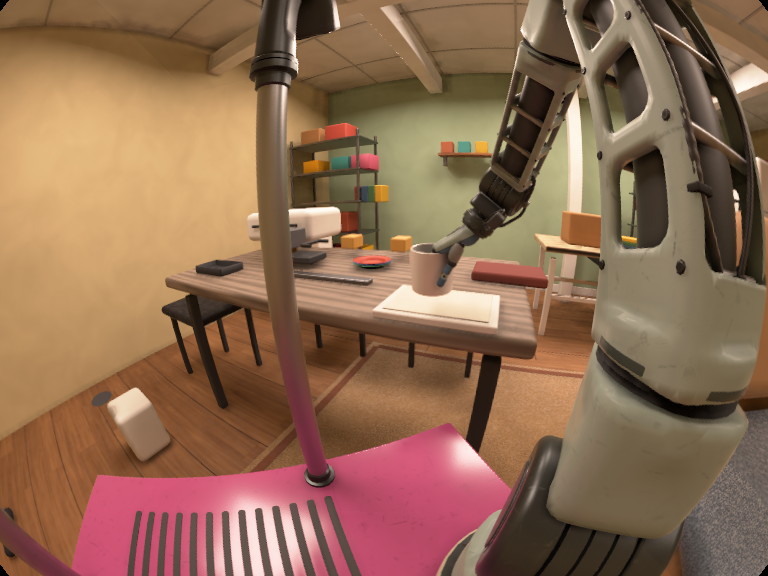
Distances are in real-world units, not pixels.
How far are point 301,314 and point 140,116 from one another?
225.1 cm

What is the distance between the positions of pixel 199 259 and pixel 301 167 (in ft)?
5.901

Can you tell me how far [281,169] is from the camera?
0.811 feet

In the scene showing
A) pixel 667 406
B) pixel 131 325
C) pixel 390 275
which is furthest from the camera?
pixel 131 325

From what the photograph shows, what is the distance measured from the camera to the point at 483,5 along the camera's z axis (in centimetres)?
133.4

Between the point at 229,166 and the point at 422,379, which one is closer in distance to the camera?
the point at 422,379

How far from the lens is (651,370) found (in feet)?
0.249

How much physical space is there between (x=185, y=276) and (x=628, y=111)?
1408 millimetres

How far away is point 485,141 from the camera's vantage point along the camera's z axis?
2929 mm

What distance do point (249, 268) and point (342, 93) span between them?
350.7 centimetres

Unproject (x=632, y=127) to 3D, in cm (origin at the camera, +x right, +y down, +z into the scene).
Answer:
(12.2, -7.9, 8.6)

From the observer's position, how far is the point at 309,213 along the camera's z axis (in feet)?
4.021

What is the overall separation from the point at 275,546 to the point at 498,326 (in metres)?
0.582

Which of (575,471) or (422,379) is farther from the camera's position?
(422,379)

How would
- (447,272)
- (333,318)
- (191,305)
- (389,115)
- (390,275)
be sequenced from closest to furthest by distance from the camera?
1. (447,272)
2. (333,318)
3. (390,275)
4. (191,305)
5. (389,115)

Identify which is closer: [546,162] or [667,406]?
[667,406]

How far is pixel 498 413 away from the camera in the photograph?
4.215ft

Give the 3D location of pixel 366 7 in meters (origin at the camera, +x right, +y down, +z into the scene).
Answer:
(-0.116, -1.853, 1.230)

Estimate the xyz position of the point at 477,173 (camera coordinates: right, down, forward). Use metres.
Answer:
(1.115, -1.366, 3.091)

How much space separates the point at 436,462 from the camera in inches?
16.48

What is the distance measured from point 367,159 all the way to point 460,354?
82.56 inches

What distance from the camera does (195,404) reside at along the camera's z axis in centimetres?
131.4

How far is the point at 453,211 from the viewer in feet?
10.989
